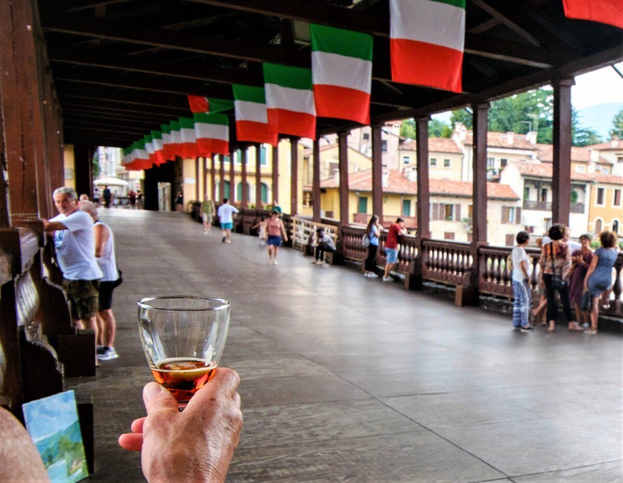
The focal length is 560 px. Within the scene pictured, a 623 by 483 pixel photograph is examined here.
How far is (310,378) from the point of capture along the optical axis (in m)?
5.25

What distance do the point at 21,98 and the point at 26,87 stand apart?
0.45ft

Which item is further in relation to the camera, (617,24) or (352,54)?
(352,54)

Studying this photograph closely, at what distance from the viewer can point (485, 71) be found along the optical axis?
1004cm

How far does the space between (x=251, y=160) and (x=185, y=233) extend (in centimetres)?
2238

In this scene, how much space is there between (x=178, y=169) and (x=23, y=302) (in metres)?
37.8

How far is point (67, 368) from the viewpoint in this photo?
505 cm

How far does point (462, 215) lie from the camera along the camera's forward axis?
4856 cm

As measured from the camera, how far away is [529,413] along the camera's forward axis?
4.44m

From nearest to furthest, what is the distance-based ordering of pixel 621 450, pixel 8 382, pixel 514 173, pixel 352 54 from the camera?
pixel 8 382
pixel 621 450
pixel 352 54
pixel 514 173

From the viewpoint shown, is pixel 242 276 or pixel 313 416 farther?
pixel 242 276

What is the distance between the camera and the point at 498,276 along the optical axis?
9.94 metres

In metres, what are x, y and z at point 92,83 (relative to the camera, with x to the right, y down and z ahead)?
(-6.27, -4.51, 16.03)

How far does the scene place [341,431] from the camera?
3965 mm

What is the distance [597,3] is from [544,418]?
3.51m

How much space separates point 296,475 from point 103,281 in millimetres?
3388

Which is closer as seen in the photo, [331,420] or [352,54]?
[331,420]

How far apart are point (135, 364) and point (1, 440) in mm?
5027

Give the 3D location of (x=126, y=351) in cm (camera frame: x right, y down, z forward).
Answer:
(-198, 118, 600)

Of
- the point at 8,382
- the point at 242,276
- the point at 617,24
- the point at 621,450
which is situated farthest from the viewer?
the point at 242,276

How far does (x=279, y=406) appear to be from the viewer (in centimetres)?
446

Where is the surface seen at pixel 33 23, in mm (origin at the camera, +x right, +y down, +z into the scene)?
(-3678, -2881, 7402)

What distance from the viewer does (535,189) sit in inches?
1876
